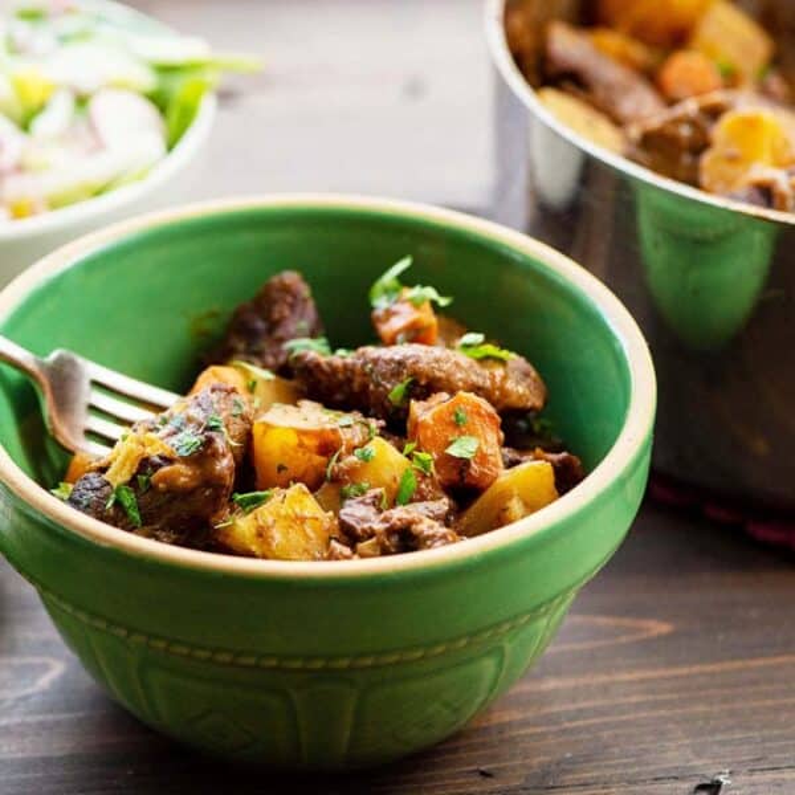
How long do you think the potato chunk at <304, 443> is? Roughly is fine.

approx. 3 cm

What's the real length of the chunk of beef at <416, 378>, longest dimension? Roughly is fine.

approx. 6 cm

How far should the jaws open to grab the sliced radish at <123, 118>? Roughly is fine.

approx. 3 cm

Tell me which of the sliced radish at <123, 118> and the chunk of beef at <416, 378> is more distant from the lens.

the sliced radish

